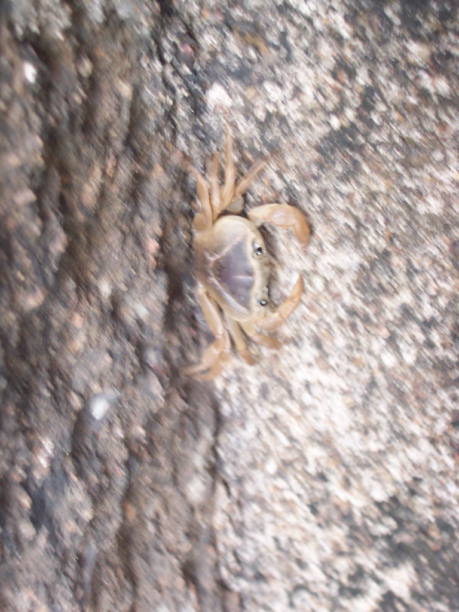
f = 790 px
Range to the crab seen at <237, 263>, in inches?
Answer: 8.7in.
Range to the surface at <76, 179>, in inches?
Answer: 7.1in.
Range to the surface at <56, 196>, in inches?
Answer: 7.0in.
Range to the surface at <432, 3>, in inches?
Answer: 7.0in.
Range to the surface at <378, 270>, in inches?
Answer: 7.7in.
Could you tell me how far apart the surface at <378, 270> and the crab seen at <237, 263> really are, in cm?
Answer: 4.4cm.
